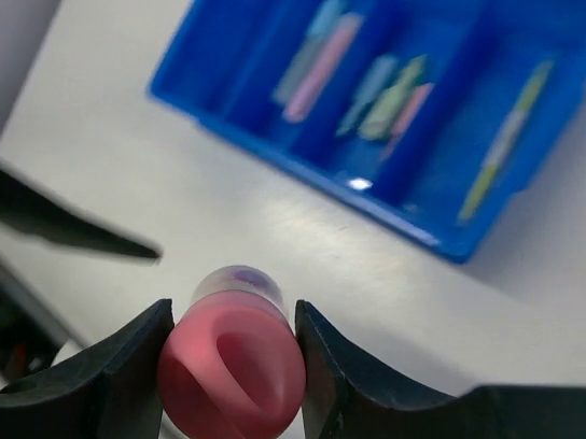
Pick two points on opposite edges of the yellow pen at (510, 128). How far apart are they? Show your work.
Actual size ≈ 14.2 cm
Edge pixels: (465, 220), (545, 60)
Size in the image = √((545 - 465)² + (220 - 60)²) = 179 px
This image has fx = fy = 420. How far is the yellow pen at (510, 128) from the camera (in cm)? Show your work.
Distance from the camera = focal length · actual size / size in the image = 420 · 14.2 / 179 = 33.3 cm
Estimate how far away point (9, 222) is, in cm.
17.6
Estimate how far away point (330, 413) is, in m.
0.082
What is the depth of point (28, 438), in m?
0.053
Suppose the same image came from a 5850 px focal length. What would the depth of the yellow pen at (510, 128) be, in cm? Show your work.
Distance from the camera = focal length · actual size / size in the image = 5850 · 14.2 / 179 = 464.1 cm
